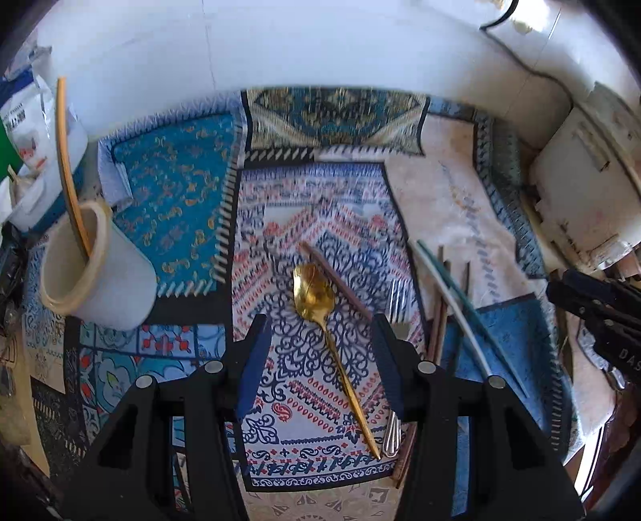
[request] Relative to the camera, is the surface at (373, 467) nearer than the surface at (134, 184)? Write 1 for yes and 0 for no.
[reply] 1
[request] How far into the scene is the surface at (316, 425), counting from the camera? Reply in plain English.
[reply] The z-distance from the camera to the surface at (316, 425) is 6.5 inches.
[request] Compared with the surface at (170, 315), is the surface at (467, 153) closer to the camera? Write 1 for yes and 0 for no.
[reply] 0
